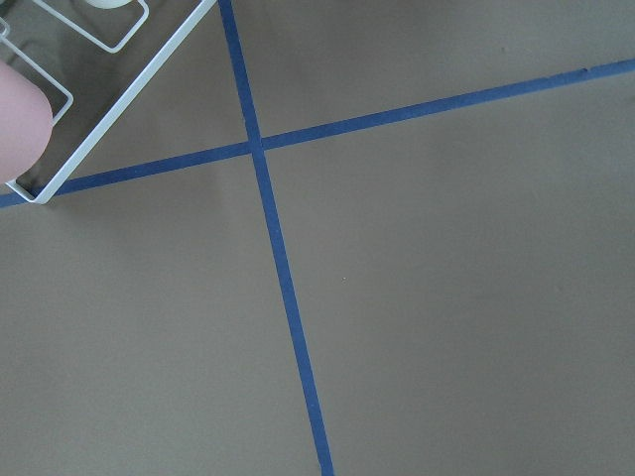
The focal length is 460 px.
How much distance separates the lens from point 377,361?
0.356 m

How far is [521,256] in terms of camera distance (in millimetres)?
359

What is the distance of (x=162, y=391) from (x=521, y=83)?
0.366 m

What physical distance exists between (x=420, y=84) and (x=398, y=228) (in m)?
0.113

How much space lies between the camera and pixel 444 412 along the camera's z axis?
357mm

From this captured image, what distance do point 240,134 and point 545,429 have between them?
12.97 inches

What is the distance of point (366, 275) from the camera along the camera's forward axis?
357 millimetres

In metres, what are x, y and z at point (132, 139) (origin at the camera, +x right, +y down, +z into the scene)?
(-0.143, -0.078, 0.355)

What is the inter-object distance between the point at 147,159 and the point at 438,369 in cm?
27.7

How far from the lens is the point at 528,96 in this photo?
0.360 metres

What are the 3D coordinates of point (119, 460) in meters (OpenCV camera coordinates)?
(-0.152, 0.169, 0.352)

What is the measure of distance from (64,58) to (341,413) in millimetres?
347

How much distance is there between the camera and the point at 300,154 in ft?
1.172

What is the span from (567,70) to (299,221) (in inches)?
9.49

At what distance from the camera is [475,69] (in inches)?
14.16

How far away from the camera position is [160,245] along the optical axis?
13.96 inches

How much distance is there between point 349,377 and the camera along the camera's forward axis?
0.356 m

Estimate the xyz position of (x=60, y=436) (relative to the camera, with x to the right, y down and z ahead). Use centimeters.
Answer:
(-19.8, 15.0, 35.2)
